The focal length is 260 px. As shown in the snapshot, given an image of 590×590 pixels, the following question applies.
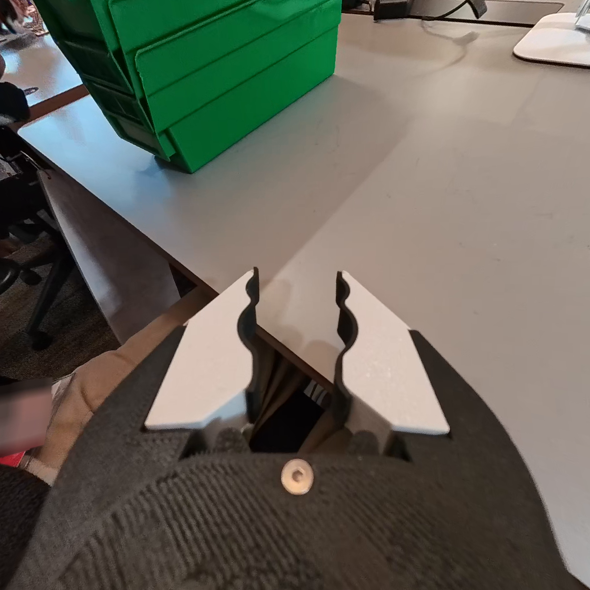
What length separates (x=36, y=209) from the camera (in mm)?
807

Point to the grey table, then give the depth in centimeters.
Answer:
(443, 201), 21.7 centimeters

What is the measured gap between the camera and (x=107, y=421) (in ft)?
0.208

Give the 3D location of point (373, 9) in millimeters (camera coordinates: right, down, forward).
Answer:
(146, -539, 495)

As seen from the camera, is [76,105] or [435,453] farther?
[76,105]

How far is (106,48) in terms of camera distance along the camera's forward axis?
184 mm

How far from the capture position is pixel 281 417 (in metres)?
0.201

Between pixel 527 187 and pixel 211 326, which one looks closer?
pixel 211 326

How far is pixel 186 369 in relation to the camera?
0.077m

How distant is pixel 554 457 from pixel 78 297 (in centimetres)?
151.1

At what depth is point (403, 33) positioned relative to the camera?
1.376ft

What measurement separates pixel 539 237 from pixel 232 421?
23.7 cm

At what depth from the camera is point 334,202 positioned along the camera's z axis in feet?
0.767

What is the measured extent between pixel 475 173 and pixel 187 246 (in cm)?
26.0

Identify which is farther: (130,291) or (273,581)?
(130,291)

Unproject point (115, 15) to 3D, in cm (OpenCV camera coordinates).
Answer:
(-11.8, -18.2, 17.3)

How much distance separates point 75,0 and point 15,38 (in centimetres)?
89.0

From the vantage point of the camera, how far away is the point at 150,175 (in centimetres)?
29.2
